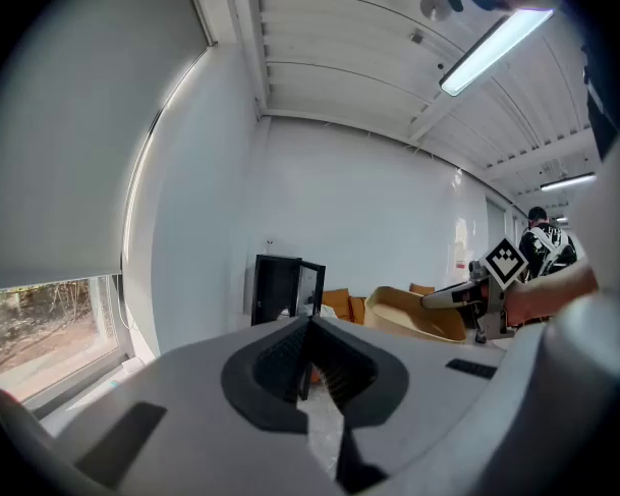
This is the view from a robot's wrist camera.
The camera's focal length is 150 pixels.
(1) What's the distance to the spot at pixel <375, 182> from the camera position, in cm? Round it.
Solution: approx. 174 cm
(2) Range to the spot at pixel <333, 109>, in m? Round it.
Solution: approx. 1.48 m
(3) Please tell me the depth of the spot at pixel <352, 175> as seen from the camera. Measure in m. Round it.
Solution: approx. 1.71 m
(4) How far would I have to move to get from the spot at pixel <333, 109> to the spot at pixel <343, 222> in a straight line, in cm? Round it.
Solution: approx. 143 cm
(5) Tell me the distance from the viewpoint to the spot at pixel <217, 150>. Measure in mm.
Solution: approx. 906 mm
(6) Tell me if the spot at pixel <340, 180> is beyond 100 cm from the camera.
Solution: yes
